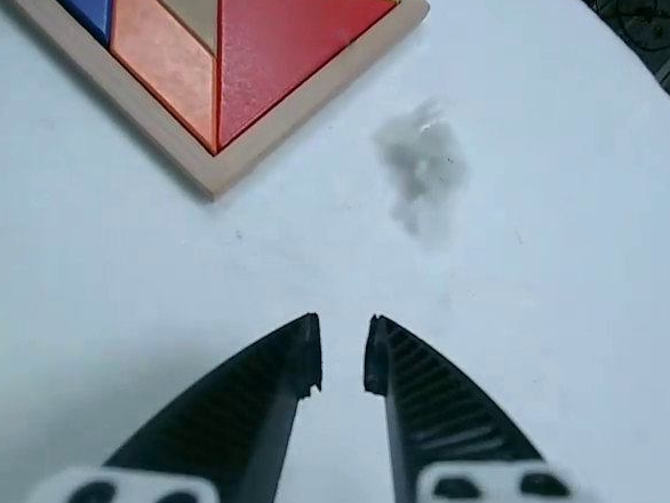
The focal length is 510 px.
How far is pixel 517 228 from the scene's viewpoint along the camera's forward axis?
0.804ft

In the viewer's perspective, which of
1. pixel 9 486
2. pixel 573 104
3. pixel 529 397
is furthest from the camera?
pixel 573 104

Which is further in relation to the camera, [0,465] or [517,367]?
[517,367]

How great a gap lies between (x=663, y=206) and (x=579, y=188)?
0.184 feet

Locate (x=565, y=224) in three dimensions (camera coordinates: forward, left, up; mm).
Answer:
(254, -115, 13)

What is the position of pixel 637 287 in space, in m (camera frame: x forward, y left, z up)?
(0.259, -0.154, -0.018)

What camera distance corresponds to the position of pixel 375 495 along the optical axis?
18.1 cm

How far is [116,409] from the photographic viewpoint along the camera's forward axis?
0.164m

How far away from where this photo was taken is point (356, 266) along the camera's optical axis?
20.8 cm

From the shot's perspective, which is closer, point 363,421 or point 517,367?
point 363,421

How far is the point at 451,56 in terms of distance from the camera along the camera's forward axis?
0.256 metres

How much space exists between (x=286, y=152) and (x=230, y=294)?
6.4 centimetres

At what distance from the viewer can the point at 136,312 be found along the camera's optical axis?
0.561 feet

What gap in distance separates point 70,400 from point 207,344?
4.3 centimetres

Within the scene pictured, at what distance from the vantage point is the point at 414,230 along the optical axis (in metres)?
0.223

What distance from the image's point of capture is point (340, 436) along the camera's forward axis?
18.4 centimetres

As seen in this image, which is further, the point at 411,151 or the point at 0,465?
the point at 411,151

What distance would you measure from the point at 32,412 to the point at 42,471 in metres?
0.017

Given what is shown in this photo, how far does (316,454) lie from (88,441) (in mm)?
72

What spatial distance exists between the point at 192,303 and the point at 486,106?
0.173 meters

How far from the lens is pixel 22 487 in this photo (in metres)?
0.152

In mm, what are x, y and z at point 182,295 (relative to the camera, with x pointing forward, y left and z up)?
(176, 51, -15)

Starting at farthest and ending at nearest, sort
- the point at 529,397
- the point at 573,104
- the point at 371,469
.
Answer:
the point at 573,104 → the point at 529,397 → the point at 371,469
